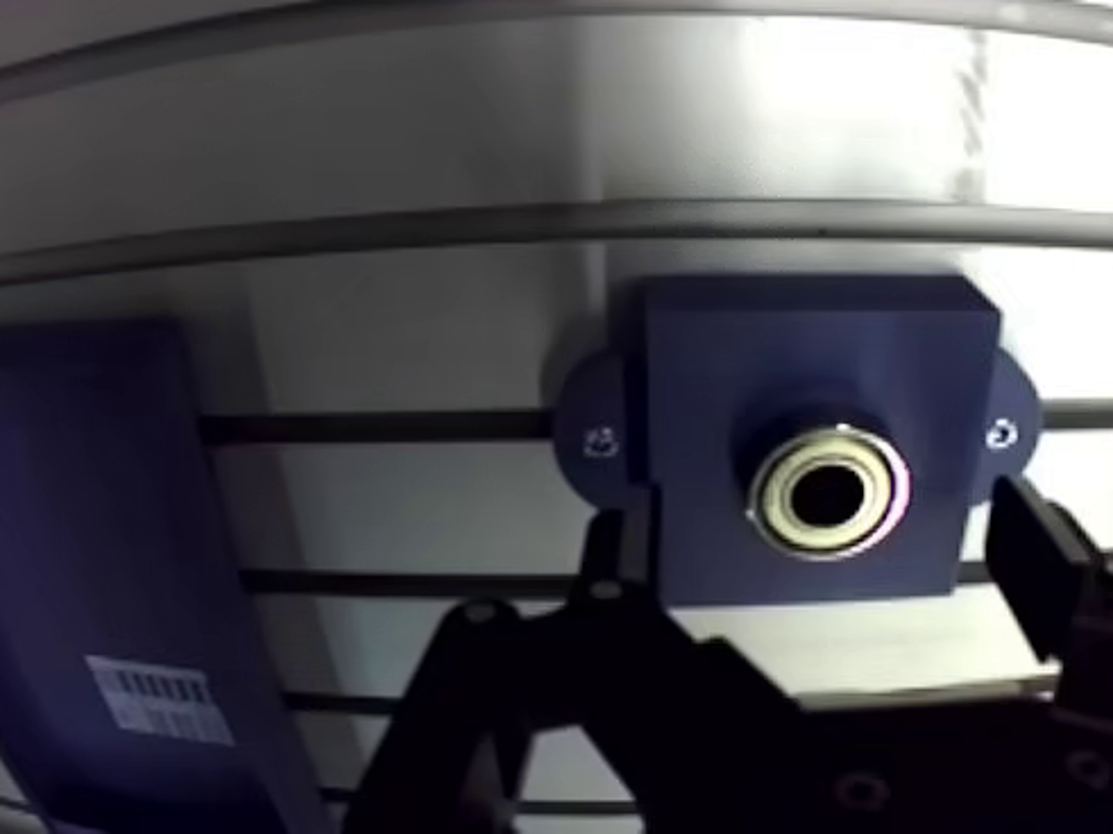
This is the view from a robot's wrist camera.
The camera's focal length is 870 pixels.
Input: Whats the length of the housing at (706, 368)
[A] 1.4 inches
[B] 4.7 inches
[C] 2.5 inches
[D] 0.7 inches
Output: B
